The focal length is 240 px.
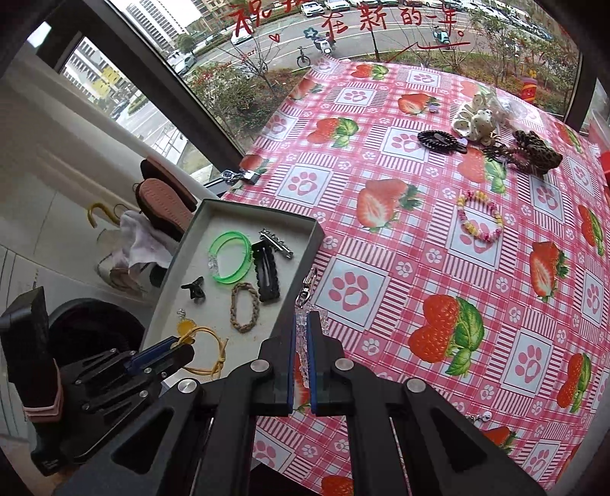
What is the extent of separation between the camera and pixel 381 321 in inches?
9.48

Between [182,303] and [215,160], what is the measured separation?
0.62 metres

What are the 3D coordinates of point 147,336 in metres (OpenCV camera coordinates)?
(-0.248, 0.125, 0.313)

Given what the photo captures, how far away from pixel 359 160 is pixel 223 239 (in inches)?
9.33

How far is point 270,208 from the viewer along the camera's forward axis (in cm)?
30.0

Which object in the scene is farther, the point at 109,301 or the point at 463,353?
the point at 109,301

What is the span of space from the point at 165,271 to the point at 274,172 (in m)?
0.67

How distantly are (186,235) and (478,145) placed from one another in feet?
1.63

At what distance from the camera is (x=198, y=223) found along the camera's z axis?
36.1 centimetres

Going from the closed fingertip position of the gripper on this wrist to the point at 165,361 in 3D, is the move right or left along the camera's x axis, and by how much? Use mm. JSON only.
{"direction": "left", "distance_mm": 106}

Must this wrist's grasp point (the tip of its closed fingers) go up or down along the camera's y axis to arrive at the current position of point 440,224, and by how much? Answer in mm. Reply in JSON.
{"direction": "up", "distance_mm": 81}

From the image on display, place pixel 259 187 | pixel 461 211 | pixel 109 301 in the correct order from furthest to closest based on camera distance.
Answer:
pixel 109 301, pixel 259 187, pixel 461 211

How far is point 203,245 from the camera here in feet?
1.20

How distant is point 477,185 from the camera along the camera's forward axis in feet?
0.80

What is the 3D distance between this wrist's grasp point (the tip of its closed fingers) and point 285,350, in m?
0.04

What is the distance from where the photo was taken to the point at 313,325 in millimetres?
109

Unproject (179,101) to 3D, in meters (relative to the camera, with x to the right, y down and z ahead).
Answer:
(-0.354, -0.473, 0.512)

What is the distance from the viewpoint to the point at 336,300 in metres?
0.27

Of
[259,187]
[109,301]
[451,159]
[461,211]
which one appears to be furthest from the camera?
[109,301]

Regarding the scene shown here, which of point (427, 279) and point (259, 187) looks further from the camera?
point (259, 187)

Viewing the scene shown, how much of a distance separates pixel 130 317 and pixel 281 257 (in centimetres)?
67.5

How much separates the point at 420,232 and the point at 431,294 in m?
0.08

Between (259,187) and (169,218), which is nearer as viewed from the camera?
(259,187)

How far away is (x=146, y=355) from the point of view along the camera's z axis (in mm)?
159

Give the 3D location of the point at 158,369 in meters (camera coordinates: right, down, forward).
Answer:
(-0.106, 0.082, 0.141)

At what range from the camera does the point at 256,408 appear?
0.07 m

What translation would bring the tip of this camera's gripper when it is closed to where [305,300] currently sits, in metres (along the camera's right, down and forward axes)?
(0.007, 0.011, 0.150)
